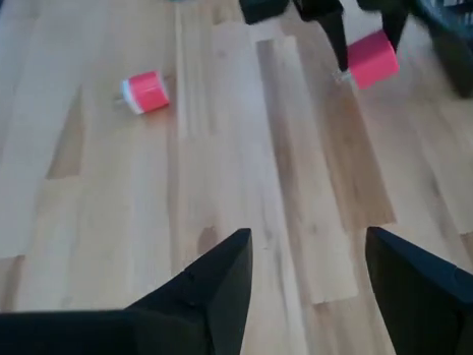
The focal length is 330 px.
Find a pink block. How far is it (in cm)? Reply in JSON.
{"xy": [373, 65], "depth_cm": 28.0}
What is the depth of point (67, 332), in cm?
3.5
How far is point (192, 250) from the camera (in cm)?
26.7
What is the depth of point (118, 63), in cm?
36.6
